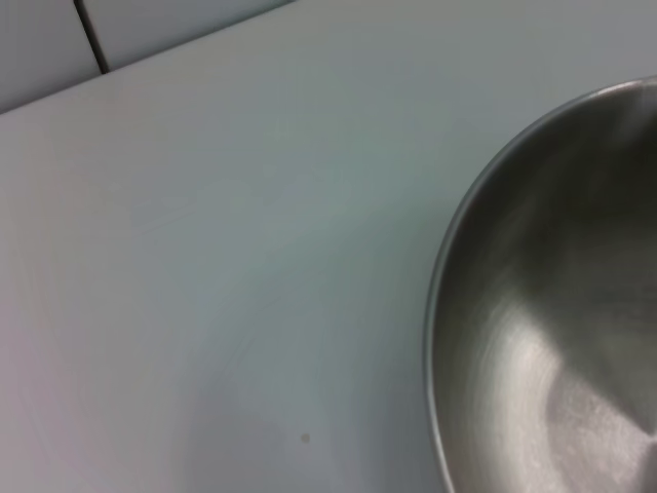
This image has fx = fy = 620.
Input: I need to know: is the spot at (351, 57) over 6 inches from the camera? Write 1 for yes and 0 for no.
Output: 1
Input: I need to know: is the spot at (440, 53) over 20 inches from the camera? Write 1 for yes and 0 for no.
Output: 0
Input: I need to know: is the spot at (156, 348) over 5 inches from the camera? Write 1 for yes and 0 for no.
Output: 1
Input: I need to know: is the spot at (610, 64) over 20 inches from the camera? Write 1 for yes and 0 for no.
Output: 0
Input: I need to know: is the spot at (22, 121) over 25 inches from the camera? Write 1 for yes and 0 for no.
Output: 0
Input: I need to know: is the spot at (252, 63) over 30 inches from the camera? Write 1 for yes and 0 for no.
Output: 0
